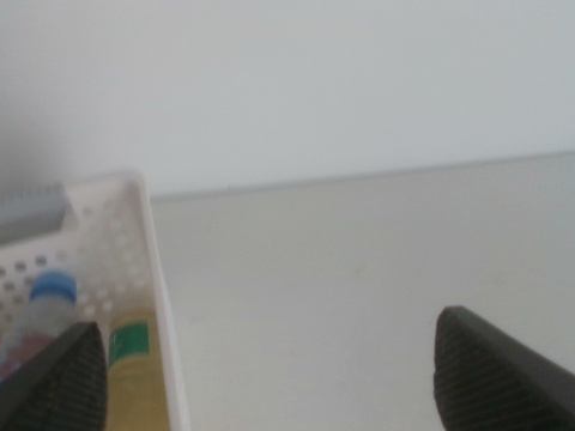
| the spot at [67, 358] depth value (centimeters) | 9.5 |
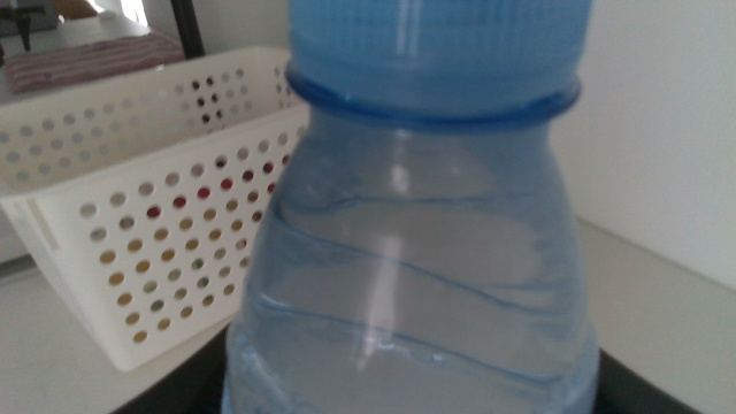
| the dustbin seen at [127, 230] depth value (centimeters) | 29.7 |
